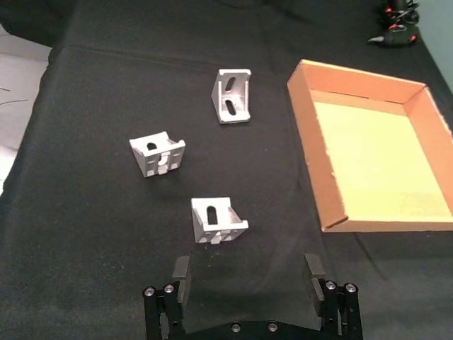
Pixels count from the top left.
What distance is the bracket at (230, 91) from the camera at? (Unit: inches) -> 12.3 in
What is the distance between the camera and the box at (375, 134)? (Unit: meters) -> 0.370 m
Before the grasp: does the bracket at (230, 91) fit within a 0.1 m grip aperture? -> yes
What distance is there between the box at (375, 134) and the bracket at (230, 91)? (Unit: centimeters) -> 20.7 cm
